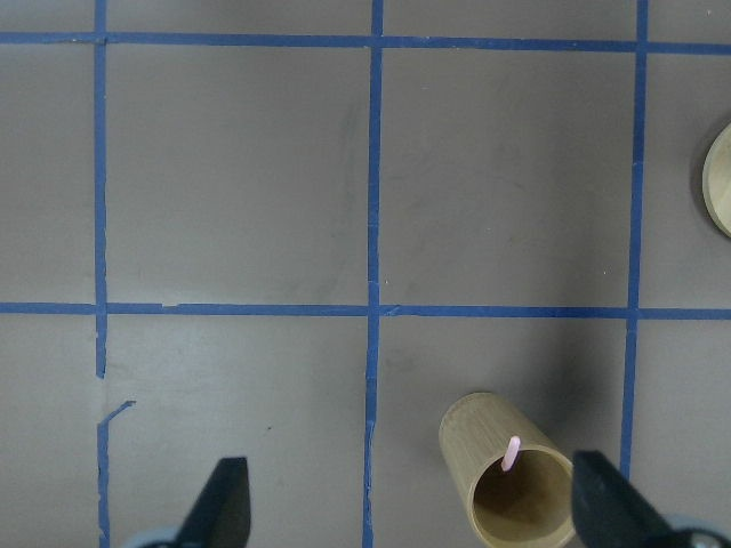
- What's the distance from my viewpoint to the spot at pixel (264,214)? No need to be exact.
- The depth is 48 centimeters.
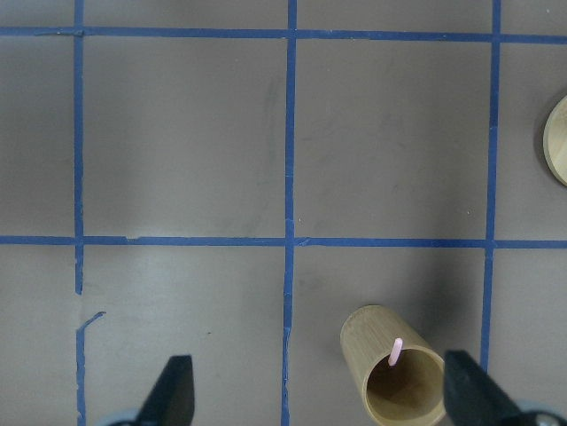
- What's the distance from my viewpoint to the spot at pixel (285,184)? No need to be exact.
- The depth is 48 centimeters.
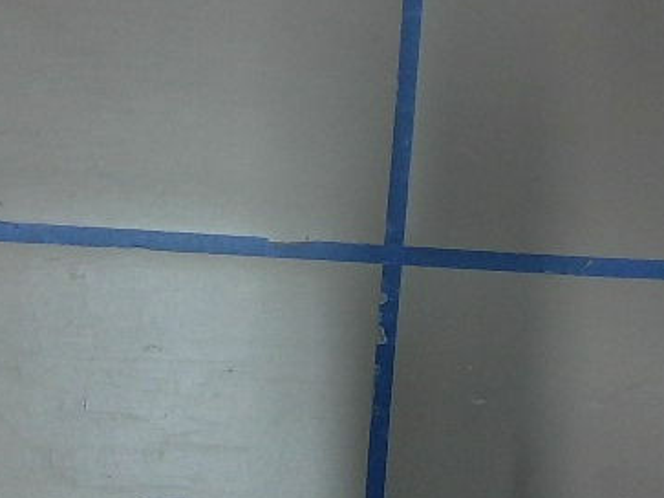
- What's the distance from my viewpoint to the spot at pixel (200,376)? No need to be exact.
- The depth is 45 centimeters.
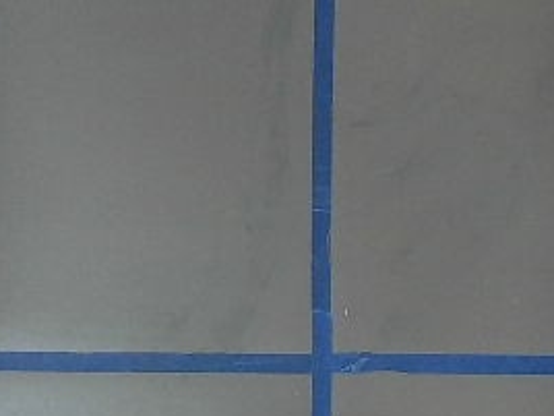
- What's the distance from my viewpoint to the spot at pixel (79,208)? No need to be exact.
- The depth is 49 centimeters.
